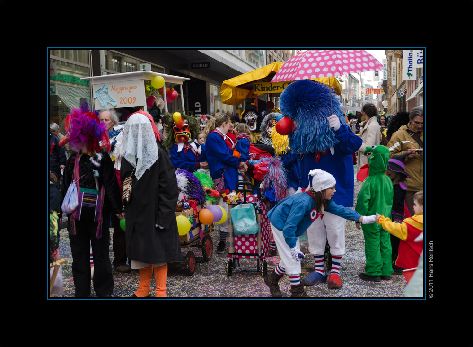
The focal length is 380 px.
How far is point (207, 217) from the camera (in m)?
4.68
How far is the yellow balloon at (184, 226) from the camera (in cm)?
428.9
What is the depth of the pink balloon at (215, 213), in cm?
482.4
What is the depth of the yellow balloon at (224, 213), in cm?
494.5
